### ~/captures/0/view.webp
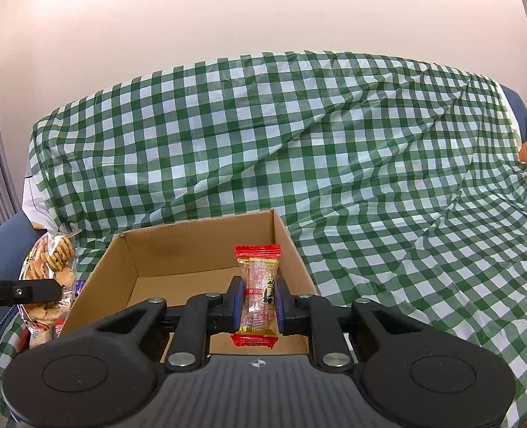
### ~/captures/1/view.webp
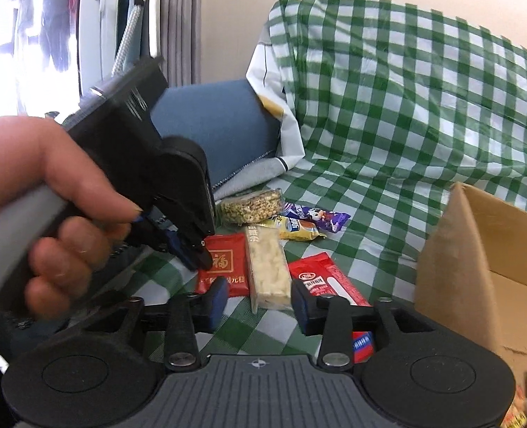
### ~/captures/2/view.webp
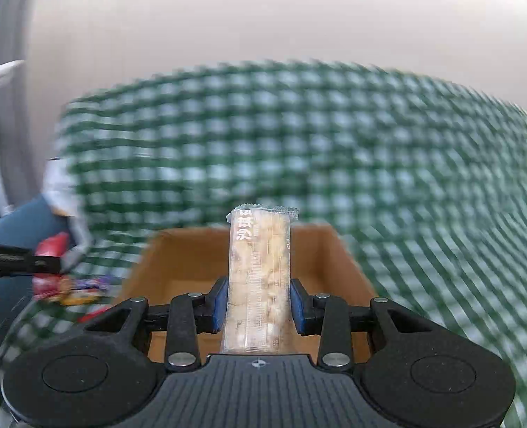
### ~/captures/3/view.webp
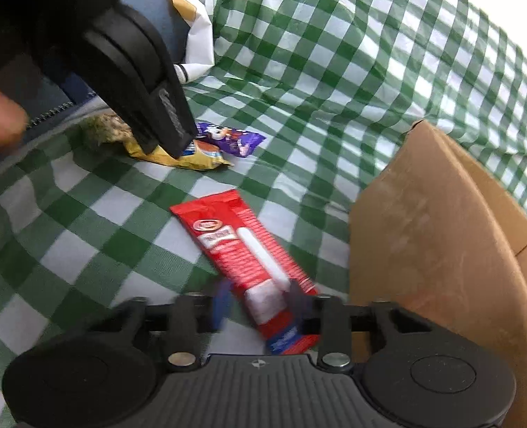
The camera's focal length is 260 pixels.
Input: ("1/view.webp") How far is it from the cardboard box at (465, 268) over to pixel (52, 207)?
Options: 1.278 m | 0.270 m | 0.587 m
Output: 0.270 m
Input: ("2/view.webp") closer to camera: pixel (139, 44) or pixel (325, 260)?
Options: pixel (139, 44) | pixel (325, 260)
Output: pixel (325, 260)
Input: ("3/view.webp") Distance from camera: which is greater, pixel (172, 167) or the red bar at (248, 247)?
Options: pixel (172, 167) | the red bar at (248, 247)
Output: pixel (172, 167)
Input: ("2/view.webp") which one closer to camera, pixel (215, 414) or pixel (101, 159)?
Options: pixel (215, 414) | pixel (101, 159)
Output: pixel (215, 414)
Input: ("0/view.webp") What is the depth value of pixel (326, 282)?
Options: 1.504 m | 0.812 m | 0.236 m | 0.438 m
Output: 0.438 m
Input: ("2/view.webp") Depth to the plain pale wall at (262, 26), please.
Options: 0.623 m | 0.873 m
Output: 0.623 m
